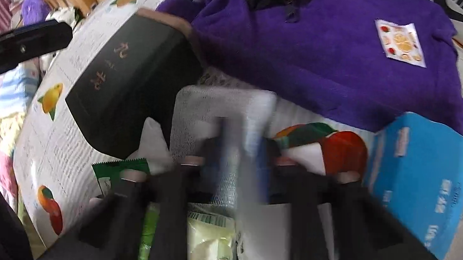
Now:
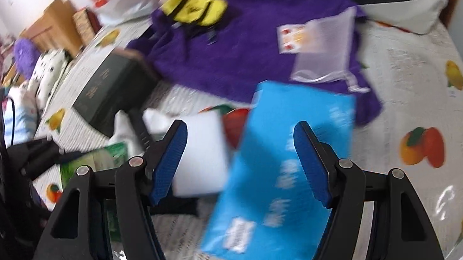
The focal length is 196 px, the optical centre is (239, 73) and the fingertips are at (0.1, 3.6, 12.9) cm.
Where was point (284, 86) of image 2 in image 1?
[434, 126]
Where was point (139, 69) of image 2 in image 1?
[186, 46]
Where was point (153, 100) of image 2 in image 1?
[199, 98]
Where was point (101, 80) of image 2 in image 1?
[116, 59]
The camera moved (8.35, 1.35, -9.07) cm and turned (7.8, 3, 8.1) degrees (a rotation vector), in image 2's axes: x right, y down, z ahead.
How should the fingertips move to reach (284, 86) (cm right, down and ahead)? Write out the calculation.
In image 1: (434, 126)
Lens distortion: too large to triangulate
Estimated depth ≈ 16.8 cm
Right of the camera = (x - centre x) × depth / focal length = (284 - 239) × 16.8 / 196 = 3.9 cm
Down from the camera = (y - centre y) × depth / focal length = (86 - 73) × 16.8 / 196 = 1.1 cm
From the fingertips = (right, down, depth) - fingertips = (3.9, 1.1, 16.8) - (0.1, 3.6, 12.9) = (3.8, -2.5, 3.9) cm
If I closed now, would that point be between the fingertips? no
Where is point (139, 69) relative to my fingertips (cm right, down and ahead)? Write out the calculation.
In image 1: (186, 46)
Lens distortion: too large to triangulate
Estimated depth ≈ 23.8 cm
Right of the camera ≈ -13.6 cm
Down from the camera ≈ -0.5 cm
From the fingertips = (right, down, depth) - fingertips = (-13.6, -0.5, 23.8) - (0.1, 3.6, 12.9) = (-13.7, -4.1, 10.9) cm
If I closed now, would that point be between the fingertips? no
